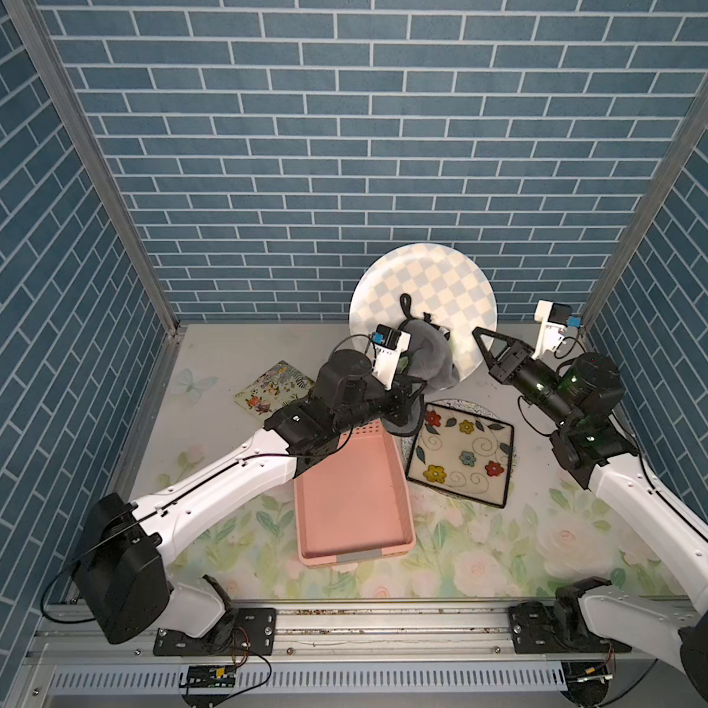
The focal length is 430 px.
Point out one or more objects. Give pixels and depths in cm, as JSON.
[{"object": "square floral plate black rim", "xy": [468, 455], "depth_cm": 95.6}]
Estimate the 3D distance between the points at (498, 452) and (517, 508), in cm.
12.1
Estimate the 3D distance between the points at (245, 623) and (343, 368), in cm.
52.2
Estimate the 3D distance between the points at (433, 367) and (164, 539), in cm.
44.1
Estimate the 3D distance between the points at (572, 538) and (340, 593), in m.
0.468
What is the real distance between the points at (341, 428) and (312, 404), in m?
0.054
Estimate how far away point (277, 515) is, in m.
0.885
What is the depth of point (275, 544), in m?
0.849
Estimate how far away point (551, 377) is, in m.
0.635
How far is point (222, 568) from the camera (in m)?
0.819
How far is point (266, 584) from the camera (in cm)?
80.4
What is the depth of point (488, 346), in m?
0.704
